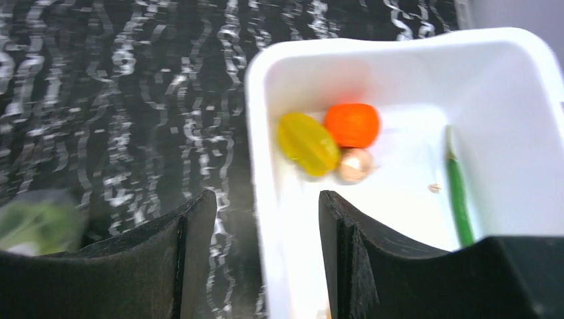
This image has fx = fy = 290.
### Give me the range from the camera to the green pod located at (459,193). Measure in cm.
39.0 cm

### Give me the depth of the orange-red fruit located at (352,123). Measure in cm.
34.9 cm

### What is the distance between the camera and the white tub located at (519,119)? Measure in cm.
31.4 cm

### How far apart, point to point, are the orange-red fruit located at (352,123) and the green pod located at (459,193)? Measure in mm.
185 mm

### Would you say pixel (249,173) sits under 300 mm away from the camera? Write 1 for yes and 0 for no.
0

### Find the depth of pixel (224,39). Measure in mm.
440 mm

